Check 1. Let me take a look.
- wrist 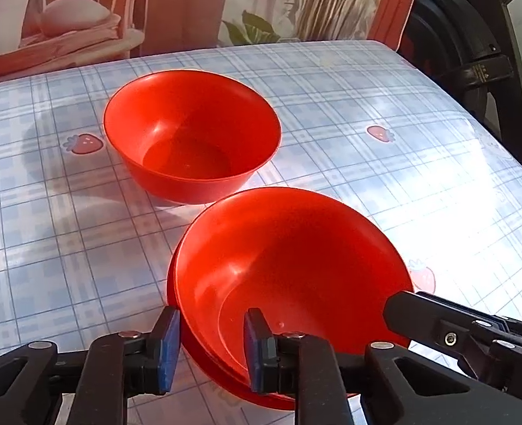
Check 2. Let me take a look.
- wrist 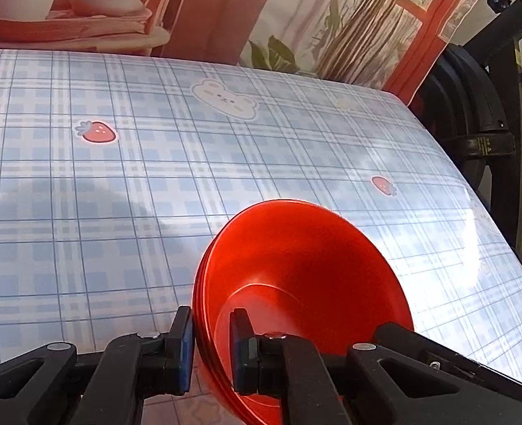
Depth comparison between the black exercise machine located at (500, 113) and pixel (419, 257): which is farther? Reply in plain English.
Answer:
The more distant is the black exercise machine located at (500, 113).
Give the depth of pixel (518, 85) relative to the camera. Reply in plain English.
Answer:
The depth is 25 in.
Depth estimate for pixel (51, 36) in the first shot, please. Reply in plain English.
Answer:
About 16 in.
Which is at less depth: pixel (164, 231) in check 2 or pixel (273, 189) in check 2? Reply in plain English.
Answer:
Pixel (164, 231) in check 2, it seems.
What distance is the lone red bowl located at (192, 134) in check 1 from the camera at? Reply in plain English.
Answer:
It's roughly 12 in from the lens.
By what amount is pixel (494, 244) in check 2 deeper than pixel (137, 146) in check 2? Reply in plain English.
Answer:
By about 6 in.
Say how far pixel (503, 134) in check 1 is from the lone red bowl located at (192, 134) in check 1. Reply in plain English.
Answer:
Close to 25 in.
